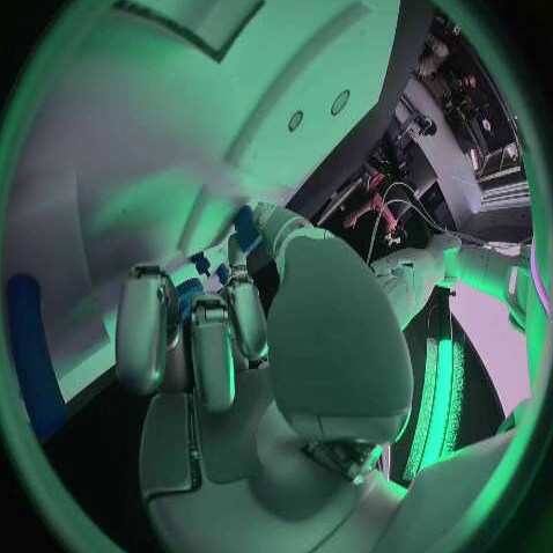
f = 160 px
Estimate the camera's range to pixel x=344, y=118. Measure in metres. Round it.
0.11 metres
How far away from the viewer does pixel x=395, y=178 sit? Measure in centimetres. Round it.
42 centimetres
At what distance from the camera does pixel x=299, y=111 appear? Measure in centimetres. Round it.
7 centimetres
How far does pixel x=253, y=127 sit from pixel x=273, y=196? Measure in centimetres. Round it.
9 centimetres
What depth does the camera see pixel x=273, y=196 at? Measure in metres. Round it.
0.16 metres
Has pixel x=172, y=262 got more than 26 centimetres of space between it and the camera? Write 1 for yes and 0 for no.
0
